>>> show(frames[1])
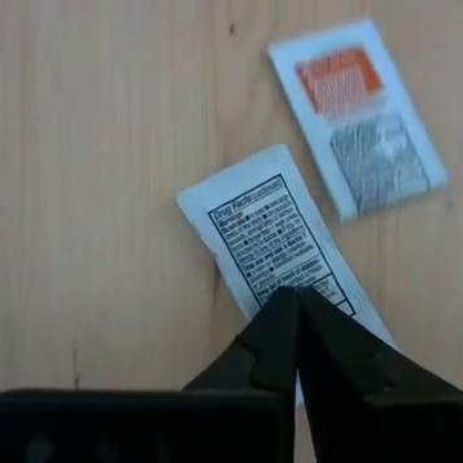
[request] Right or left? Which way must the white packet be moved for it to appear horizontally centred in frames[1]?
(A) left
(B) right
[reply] (A) left
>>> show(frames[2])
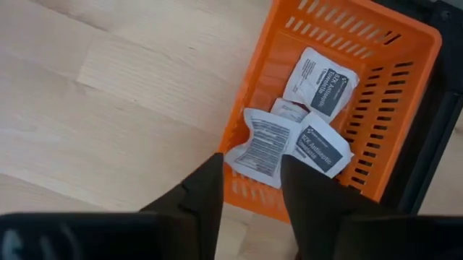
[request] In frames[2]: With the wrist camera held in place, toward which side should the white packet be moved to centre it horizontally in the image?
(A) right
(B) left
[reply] (B) left
